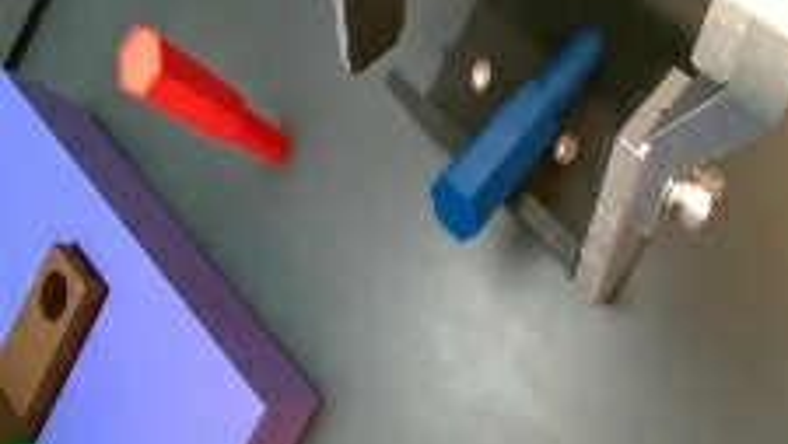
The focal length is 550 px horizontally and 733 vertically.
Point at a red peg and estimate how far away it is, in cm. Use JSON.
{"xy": [155, 68], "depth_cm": 21.7}
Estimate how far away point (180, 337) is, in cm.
25.8
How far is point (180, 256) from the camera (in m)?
0.294
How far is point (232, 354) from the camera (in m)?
0.256
